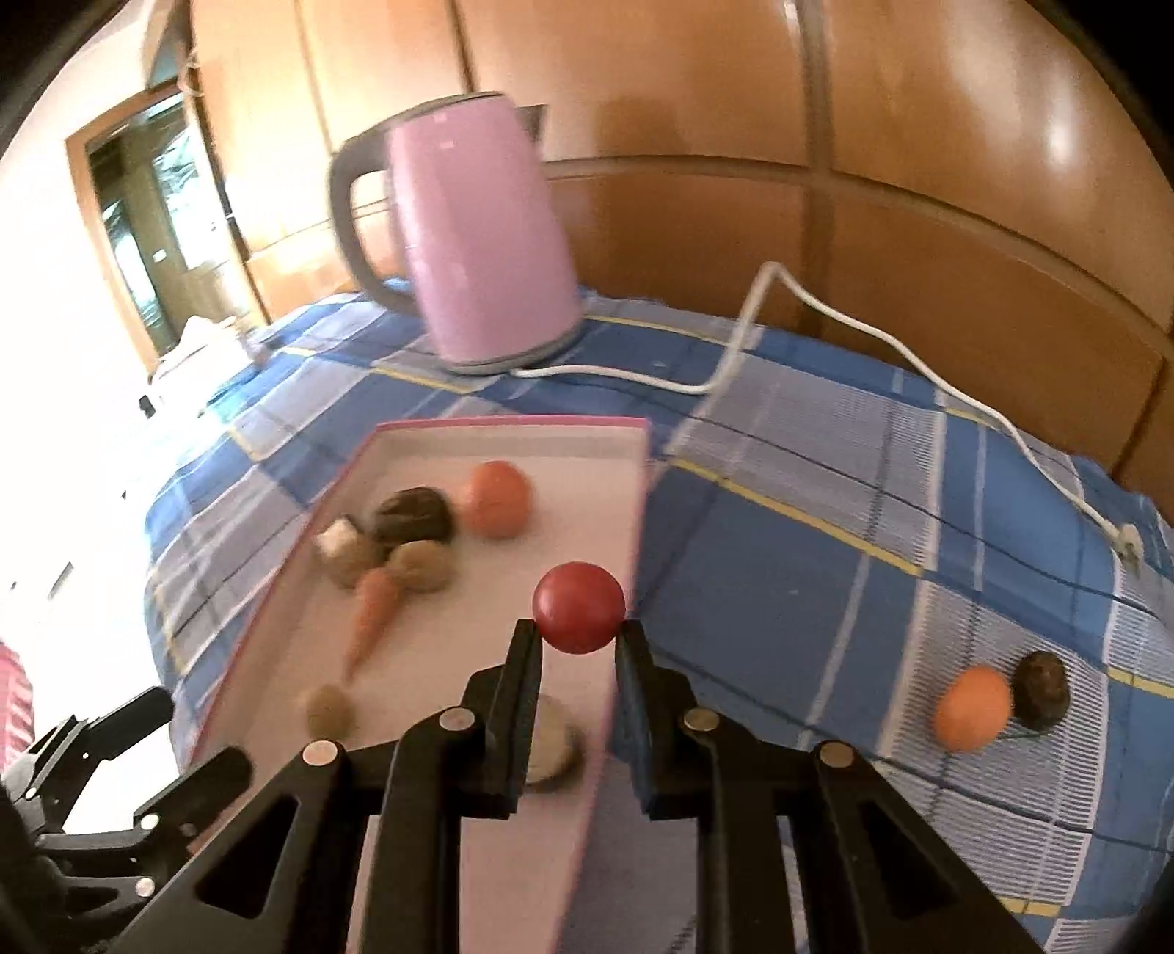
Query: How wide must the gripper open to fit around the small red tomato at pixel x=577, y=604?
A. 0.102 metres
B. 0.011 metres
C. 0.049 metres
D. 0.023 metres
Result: D.
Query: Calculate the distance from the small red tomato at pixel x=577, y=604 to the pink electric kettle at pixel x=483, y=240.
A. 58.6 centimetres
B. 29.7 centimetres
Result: B.
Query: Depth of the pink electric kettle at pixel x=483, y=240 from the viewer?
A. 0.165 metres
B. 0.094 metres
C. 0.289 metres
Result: C.
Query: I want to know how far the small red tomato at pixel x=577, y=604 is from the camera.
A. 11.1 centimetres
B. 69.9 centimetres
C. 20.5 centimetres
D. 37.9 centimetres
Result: A.
